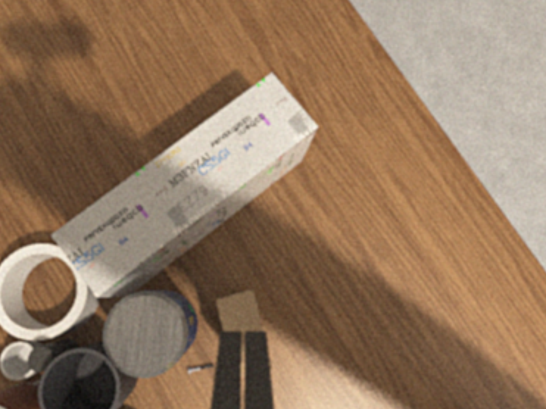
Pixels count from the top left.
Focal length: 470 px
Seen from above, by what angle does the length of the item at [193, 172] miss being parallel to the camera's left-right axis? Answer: 39°
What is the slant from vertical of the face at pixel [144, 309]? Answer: 90°
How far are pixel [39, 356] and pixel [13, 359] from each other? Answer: 7.9 cm
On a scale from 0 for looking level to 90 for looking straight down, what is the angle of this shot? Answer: 79°
